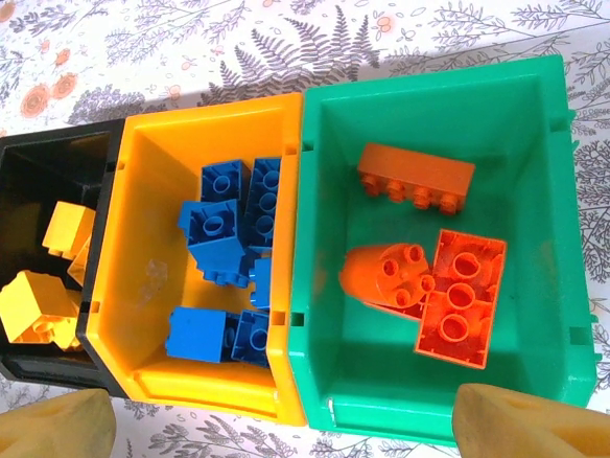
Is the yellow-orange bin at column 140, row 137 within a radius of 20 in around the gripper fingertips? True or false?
True.
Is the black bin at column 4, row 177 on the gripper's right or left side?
left
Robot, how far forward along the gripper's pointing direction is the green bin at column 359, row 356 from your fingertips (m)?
0.130
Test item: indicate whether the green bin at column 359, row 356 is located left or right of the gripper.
right
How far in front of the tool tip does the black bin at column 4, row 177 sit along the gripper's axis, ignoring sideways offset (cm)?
22.7
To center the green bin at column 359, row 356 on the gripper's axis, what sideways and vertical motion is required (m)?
0.050 to the right, then 0.093 down
